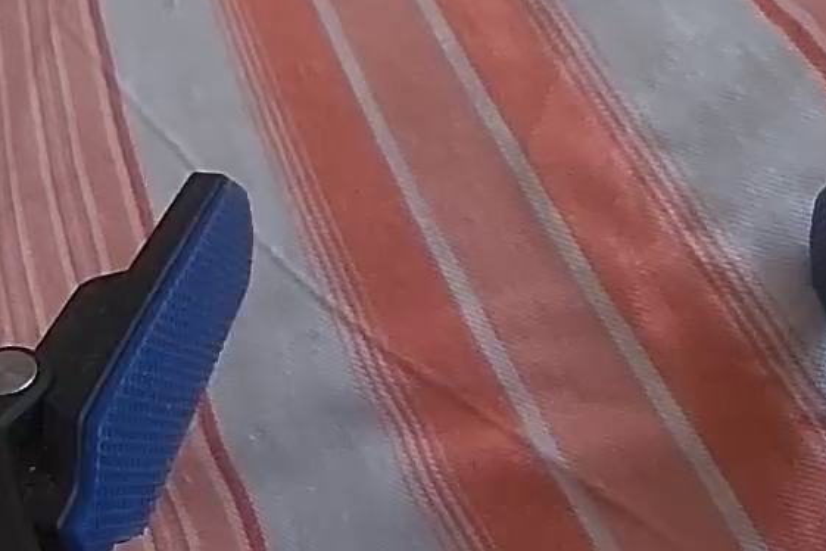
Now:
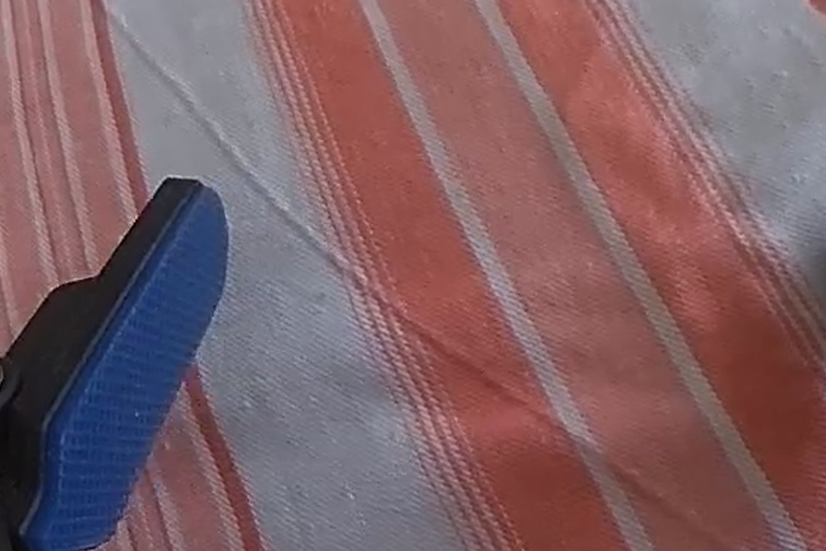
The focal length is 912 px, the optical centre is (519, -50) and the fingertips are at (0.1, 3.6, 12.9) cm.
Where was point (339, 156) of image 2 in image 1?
[326, 206]
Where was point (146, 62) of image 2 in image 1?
[156, 133]
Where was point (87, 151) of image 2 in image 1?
[110, 218]
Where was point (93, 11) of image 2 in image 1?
[108, 90]
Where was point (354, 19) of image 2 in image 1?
[335, 77]
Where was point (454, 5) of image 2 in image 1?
[424, 55]
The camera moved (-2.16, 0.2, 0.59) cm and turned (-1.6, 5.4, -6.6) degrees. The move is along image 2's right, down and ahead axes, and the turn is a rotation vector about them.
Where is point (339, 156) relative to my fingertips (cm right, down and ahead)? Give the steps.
In image 1: (326, 206)
Lens distortion: small
With the camera's turn undone = (326, 206) rotated by (1.6, -5.4, 6.6) degrees = (208, 156)
Parallax in x = 208 - 339 = -131 px
Pixels from centre = 208 - 519 = -311 px
Depth = (focal length * move right - pixels from centre * move ahead) / parallax = (912 * (-2.16) - (-311) * 0.59) / (-131) = (-1969.92 - (-183.49)) / (-131) = -1786.43 / (-131) = 13.6 cm
Right of the camera = (x - centre x) * depth / focal length = (339 - 519) * 13.6 / 912 = -2.7 cm
Down from the camera = (y - centre y) * depth / focal length = (156 - (-50)) * 13.6 / 912 = 3.1 cm
From the fingertips = (right, down, depth) - fingertips = (-2.7, 3.1, 13.6) - (0.1, 3.6, 12.9) = (-2.8, -0.5, 0.7) cm
Would the fingertips close on that exact spot? maybe
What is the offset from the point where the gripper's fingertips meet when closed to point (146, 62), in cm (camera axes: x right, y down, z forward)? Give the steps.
In image 1: (156, 133)
Lens distortion: large, but it has little effect on this depth
With the camera's turn undone = (156, 133) rotated by (1.6, -5.4, 6.6) degrees = (36, 65)
Parallax in x = 36 - 146 = -110 px
Pixels from centre = 36 - 519 = -483 px
Depth = (focal length * move right - pixels from centre * move ahead) / parallax = (912 * (-2.16) - (-483) * 0.59) / (-110) = (-1969.92 - (-284.97)) / (-110) = -1684.95 / (-110) = 15.3 cm
Right of the camera ~ -6.7 cm
Down from the camera ~ 2.0 cm
From the fingertips = (right, down, depth) - fingertips = (-6.7, 2.0, 15.3) - (0.1, 3.6, 12.9) = (-6.8, -1.6, 2.4) cm
Would the fingertips close on that exact spot? no
